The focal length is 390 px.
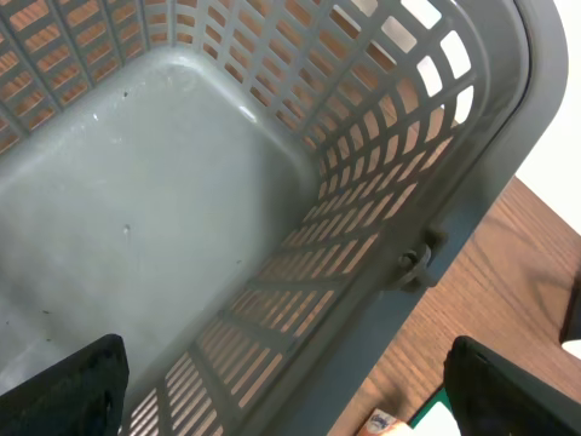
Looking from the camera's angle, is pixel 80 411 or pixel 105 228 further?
pixel 105 228

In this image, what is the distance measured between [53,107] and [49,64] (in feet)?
0.14

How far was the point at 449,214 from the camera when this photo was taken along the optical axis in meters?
0.15

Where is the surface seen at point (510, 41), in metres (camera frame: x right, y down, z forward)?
(0.110, -0.088, 0.197)

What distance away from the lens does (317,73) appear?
0.33m

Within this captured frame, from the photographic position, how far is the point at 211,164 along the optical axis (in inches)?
15.53

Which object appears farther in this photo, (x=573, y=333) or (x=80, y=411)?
(x=573, y=333)

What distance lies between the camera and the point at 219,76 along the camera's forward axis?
1.348 feet

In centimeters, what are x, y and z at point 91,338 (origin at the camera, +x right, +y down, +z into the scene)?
(-17.0, 10.3, 33.1)

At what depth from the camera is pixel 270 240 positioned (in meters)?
0.40

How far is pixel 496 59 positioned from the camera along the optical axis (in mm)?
205

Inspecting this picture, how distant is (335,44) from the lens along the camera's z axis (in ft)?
0.97

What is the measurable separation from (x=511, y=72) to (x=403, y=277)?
128mm

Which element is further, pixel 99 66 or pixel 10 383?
pixel 99 66

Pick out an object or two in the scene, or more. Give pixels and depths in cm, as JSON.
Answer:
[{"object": "grey basket", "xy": [136, 218], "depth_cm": 36.3}]

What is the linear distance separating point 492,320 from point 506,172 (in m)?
0.37

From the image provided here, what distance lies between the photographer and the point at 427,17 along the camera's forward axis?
0.24m

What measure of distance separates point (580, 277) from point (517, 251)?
10.0 cm
